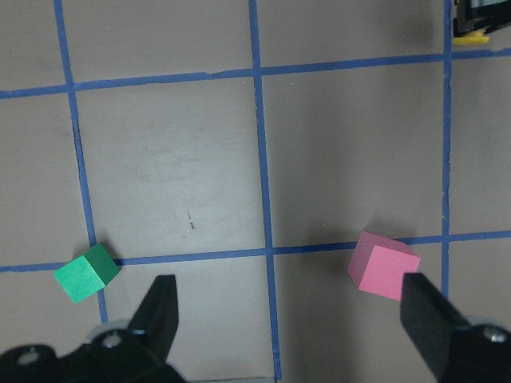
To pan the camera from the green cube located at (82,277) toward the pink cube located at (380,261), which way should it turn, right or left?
right
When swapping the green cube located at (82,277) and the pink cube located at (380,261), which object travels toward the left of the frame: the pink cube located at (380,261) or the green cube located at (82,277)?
the pink cube
